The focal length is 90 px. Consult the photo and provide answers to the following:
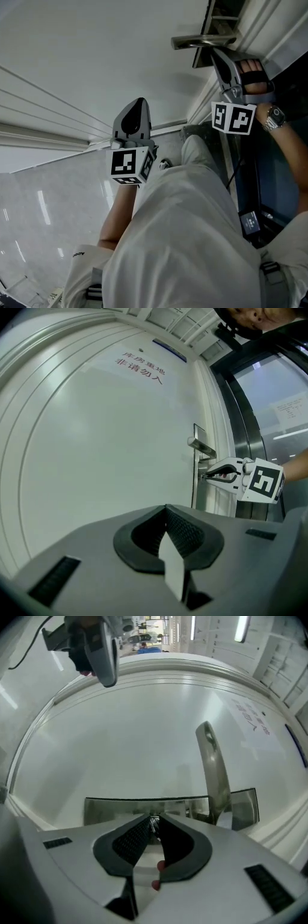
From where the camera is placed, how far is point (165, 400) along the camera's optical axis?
0.262 meters

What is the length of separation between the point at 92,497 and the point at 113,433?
5.26 inches

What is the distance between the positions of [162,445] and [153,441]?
0.082 ft

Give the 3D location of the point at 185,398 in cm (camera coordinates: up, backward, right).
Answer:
(26.4, -31.4, 12.2)

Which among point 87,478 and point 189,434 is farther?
point 189,434

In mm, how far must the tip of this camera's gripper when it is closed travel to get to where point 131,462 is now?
119

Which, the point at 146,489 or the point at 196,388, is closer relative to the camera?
the point at 146,489

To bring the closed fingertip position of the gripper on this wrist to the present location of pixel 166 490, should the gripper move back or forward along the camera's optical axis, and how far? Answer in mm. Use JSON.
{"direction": "forward", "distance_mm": 110}

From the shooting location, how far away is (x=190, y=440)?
0.196 m

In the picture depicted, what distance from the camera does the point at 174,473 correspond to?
237 mm

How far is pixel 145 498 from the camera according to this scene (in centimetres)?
19.2

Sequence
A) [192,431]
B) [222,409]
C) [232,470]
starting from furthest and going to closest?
[222,409] → [192,431] → [232,470]

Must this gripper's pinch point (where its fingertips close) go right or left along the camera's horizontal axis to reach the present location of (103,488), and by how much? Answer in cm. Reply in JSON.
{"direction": "left", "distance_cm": 11.7}

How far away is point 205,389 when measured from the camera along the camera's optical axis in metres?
0.390

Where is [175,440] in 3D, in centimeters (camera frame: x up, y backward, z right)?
(6.5, -25.5, 6.2)

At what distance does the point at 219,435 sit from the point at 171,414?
23.9 centimetres

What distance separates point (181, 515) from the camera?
0.075m

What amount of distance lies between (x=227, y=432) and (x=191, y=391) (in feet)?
0.873

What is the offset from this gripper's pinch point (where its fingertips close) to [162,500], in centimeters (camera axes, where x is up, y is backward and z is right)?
(-4.2, -10.1, -0.1)

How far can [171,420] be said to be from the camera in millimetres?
261

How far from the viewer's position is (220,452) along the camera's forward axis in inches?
12.07

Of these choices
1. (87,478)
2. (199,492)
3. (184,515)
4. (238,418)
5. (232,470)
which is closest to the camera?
(184,515)

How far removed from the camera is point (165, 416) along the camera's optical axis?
251mm

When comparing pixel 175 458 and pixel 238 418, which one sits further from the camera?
pixel 238 418

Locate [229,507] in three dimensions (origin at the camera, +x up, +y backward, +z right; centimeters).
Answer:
(-18.6, -26.9, 29.8)

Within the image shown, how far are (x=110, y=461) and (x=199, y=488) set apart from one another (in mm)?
264

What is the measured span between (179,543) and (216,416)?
48.6 centimetres
